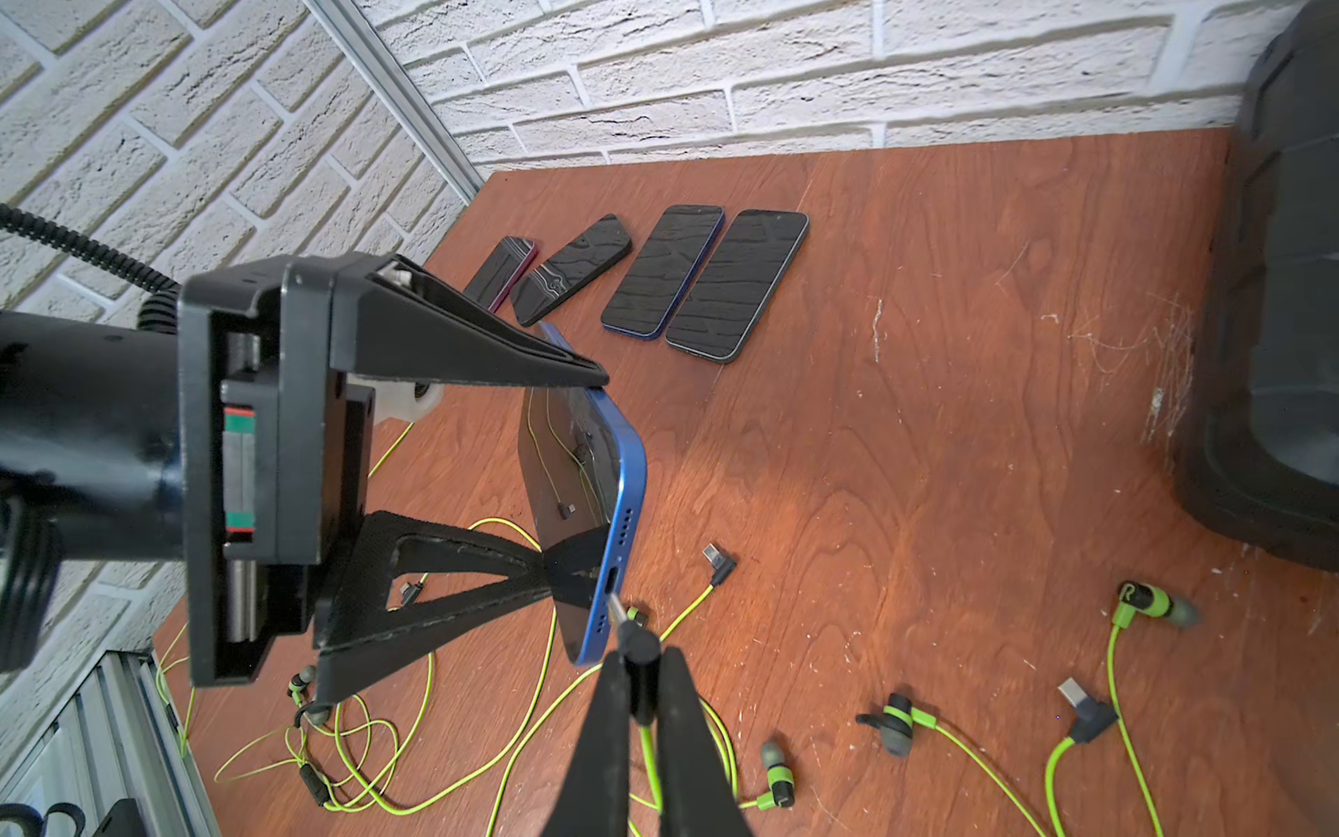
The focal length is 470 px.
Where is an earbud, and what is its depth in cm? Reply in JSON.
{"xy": [1146, 600], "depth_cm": 20.0}
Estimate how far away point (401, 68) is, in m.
0.644
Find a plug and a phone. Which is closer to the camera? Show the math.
Plug: pixel (1095, 713), depth ~ 19.5 cm
Phone: pixel (732, 291), depth ~ 39.4 cm
Comparison: 19.5 < 39.4
Closer: plug
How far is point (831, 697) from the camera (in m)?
0.240
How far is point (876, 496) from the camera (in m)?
0.276
